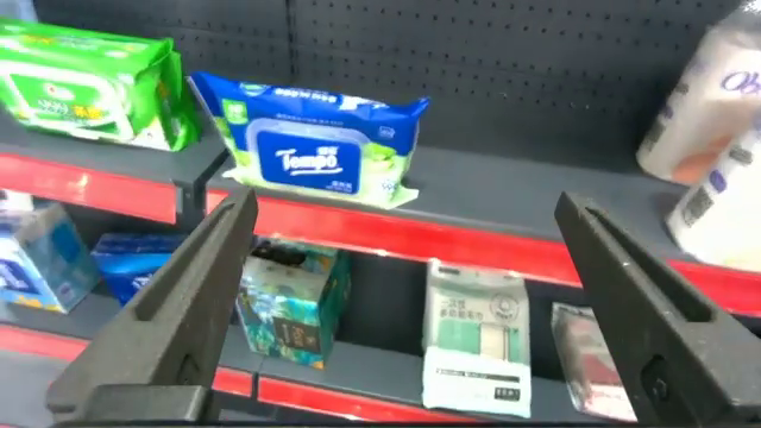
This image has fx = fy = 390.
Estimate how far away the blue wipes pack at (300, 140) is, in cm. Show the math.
True size: about 18.0 cm
Edges: (219, 131), (411, 154)
Apparent size = sqrt((411 - 219)^2 + (154 - 131)^2) = 193 px
Depth = focal length * true size / apparent size = 390 * 18.0 / 193 = 36.4 cm
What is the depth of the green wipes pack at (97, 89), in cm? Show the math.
True size: about 10.6 cm
Edges: (91, 138), (104, 34)
Apparent size = sqrt((104 - 91)^2 + (138 - 34)^2) = 105 px
Depth = focal length * true size / apparent size = 390 * 10.6 / 105 = 39.4 cm
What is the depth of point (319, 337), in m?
0.591
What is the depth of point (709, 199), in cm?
34.7
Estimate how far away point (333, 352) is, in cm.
68.5
